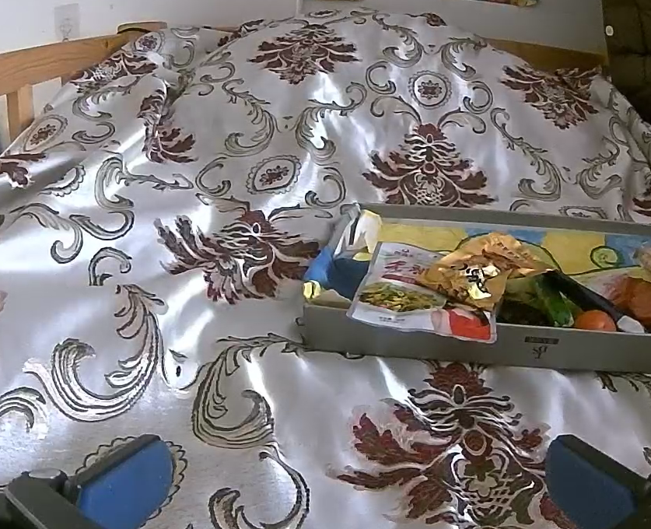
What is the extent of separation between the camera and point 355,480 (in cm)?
28.9

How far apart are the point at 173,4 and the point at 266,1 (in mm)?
205

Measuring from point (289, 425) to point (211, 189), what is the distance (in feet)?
1.280

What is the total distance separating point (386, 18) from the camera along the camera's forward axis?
904mm

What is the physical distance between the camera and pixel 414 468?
298 millimetres

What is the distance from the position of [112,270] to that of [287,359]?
15.2cm

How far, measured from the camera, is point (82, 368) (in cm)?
31.0

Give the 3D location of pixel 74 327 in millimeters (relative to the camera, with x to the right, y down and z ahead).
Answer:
(-150, 35, 323)

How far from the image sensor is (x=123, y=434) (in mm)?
298

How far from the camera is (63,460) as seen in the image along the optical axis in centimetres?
27.1

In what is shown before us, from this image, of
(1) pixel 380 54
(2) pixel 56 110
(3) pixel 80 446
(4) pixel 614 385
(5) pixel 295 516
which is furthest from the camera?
(1) pixel 380 54

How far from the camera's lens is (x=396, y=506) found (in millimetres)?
262

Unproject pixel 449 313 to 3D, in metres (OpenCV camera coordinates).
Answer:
(0.080, 0.032, 0.371)

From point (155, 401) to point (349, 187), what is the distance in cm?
41.0

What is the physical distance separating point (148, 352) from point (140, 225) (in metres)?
0.166

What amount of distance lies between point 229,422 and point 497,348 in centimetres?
18.5

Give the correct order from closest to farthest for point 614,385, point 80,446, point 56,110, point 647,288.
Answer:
point 80,446 < point 614,385 < point 647,288 < point 56,110

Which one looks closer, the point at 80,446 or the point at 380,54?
the point at 80,446

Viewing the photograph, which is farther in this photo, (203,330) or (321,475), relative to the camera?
(203,330)

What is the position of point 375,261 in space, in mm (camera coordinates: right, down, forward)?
(38, -2, 451)

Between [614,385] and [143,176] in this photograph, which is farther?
[143,176]

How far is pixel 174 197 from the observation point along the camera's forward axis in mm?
571

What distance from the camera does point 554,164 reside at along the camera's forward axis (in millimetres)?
730
